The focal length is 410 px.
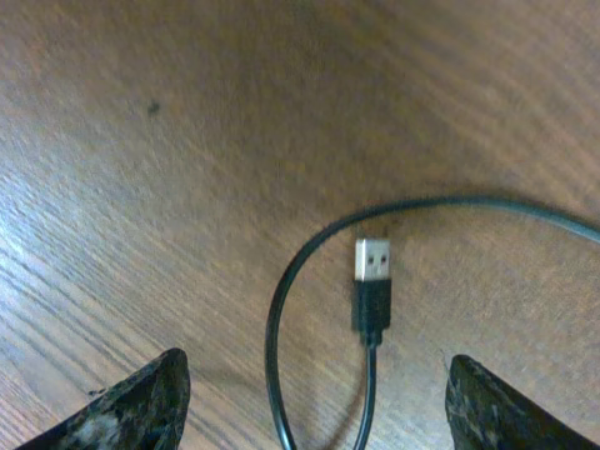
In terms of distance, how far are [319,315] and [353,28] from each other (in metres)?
0.102

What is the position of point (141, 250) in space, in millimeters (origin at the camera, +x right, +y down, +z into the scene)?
(-57, 9, 149)

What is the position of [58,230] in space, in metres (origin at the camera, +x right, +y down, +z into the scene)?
(-0.088, 0.002, 0.152)

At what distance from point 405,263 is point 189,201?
0.079 meters

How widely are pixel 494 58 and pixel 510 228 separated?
2.33 inches

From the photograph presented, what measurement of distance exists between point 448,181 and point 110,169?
4.74 inches

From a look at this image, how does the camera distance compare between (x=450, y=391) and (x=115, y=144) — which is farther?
(x=115, y=144)

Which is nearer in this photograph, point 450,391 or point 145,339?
point 450,391

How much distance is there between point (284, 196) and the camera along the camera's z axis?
0.144m

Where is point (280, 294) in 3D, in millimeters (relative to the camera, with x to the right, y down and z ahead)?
(-6, 24, 143)

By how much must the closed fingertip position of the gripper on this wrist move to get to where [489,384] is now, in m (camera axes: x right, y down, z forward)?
(0.030, -0.005, -0.022)

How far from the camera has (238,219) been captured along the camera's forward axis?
0.477 feet

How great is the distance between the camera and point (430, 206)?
0.138 metres

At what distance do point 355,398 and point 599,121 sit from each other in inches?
5.01

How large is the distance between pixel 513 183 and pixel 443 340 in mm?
59

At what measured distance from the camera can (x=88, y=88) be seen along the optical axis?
5.96 inches

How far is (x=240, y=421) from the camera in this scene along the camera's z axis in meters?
0.145

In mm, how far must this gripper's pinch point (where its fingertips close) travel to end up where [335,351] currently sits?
48

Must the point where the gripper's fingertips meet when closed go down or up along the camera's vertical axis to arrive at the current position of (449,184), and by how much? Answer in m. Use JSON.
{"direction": "up", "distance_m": 0.049}

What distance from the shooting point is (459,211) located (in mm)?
137

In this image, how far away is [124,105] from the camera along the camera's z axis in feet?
0.491

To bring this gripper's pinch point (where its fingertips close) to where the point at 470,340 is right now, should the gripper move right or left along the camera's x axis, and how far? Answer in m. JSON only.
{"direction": "right", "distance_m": 0.054}

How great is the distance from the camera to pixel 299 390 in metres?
0.143

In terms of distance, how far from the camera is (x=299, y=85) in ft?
0.469

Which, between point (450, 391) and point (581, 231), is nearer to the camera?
point (450, 391)
